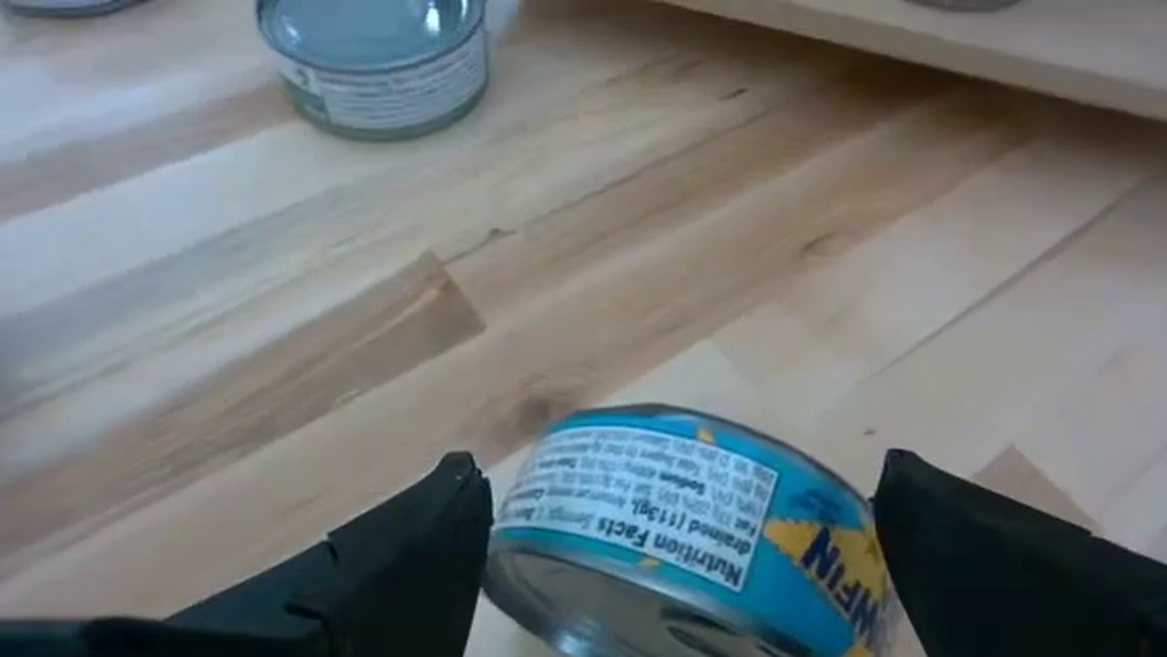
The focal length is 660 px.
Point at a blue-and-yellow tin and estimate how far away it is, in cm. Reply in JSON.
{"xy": [676, 551], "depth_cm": 10.2}
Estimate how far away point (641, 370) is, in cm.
21.3
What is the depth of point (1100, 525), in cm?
19.8
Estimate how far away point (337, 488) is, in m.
0.185
